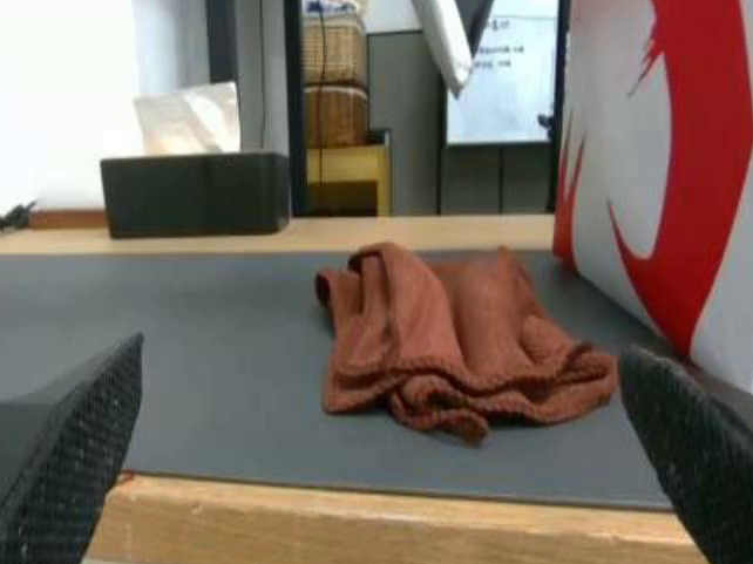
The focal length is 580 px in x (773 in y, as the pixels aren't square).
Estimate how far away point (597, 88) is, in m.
0.357
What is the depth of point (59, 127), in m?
0.939
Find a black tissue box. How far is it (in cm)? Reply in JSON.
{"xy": [194, 194], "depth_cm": 74.9}
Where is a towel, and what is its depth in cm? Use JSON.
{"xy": [452, 342], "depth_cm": 26.0}
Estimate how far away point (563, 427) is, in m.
0.236
